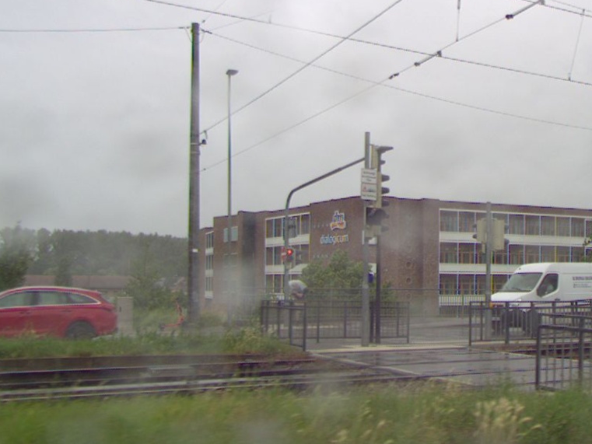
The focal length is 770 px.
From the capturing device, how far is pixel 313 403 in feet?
20.6

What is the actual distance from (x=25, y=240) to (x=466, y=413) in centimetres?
3707

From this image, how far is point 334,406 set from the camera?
621 centimetres

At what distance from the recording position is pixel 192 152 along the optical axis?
32.2m

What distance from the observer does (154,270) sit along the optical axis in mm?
54627

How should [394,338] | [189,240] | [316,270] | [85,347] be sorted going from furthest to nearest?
[316,270] → [189,240] → [394,338] → [85,347]

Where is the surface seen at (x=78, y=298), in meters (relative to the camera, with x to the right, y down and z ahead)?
(-5.38, 1.88, 19.94)

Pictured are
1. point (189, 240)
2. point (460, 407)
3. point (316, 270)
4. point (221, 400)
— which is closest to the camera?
point (221, 400)

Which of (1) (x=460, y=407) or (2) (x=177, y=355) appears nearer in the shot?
(1) (x=460, y=407)

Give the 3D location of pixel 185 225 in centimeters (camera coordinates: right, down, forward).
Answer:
(-439, 18, 3204)

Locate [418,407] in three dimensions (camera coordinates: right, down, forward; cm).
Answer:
(105, 154, 643)

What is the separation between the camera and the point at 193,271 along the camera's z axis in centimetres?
3193

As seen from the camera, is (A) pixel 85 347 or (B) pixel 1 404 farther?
(A) pixel 85 347

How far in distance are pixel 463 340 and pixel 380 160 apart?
4132 mm

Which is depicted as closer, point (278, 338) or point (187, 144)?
point (278, 338)

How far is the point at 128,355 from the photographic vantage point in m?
13.1

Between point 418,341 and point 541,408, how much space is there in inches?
391

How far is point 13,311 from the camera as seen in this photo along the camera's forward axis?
1927cm

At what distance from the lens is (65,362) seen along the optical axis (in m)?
12.1

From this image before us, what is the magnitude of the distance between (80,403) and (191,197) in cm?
2635

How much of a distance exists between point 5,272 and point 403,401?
36320 mm

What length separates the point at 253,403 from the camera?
6.15 metres

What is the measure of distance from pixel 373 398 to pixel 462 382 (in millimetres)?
1601
